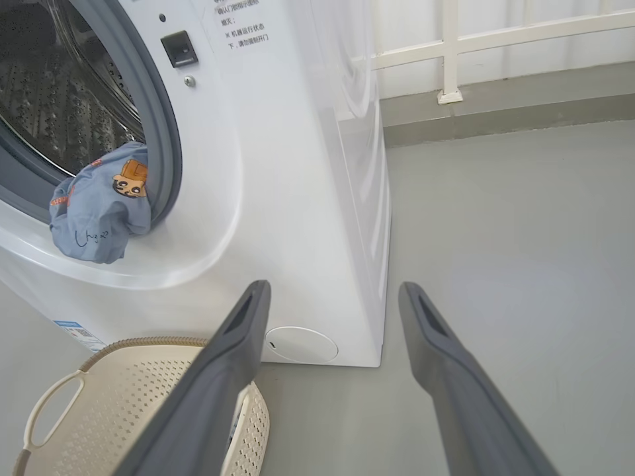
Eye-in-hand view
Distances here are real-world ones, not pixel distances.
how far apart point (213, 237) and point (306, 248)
111 mm
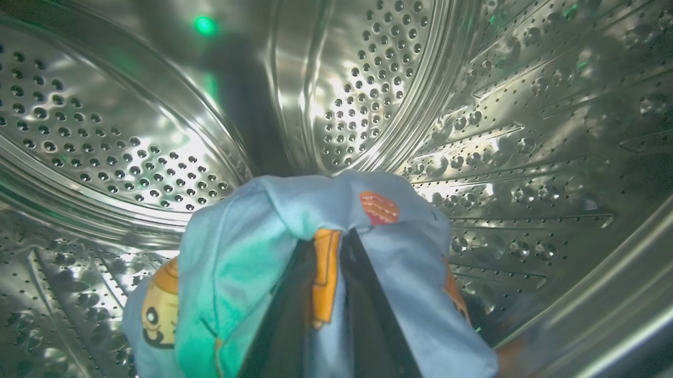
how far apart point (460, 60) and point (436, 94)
41 mm
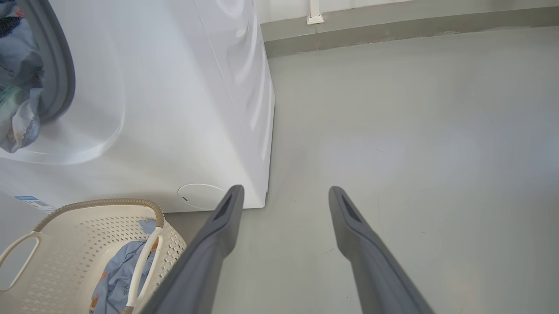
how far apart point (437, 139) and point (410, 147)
71 mm
